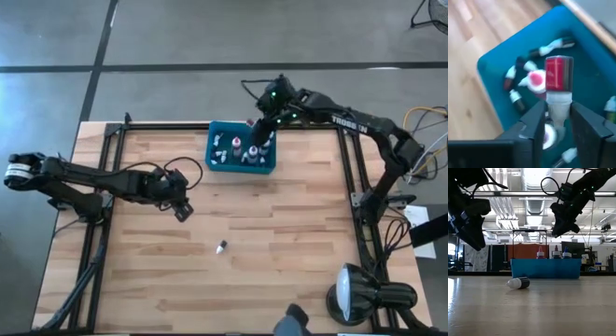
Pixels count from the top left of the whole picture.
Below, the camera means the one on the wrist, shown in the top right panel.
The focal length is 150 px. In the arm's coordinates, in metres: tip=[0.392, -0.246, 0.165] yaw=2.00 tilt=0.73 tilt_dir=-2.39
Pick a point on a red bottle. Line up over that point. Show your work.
Red bottle: pixel (558, 74)
Where the gripper would land: (561, 109)
Offset right in the image ≈ 0.003 m
Offset up in the image ≈ 0.018 m
Image right, in the arm's axes = (cos(yaw), sin(yaw)) = (cos(2.00), sin(2.00)) = (-0.416, 0.909)
Image up, in the arm's axes = (-sin(yaw), cos(yaw)) = (-0.909, -0.416)
Move = offset right × image right + offset up × image up = 0.003 × (-0.416, 0.909) + 0.018 × (-0.909, -0.416) = (-0.018, -0.005) m
Target = tip + move = (0.392, -0.246) + (-0.018, -0.005) = (0.374, -0.251) m
Length of the move = √((-0.018)² + (-0.005)²) = 0.019 m
Already lined up (within 0.02 m)? 0.019 < 0.02, so yes
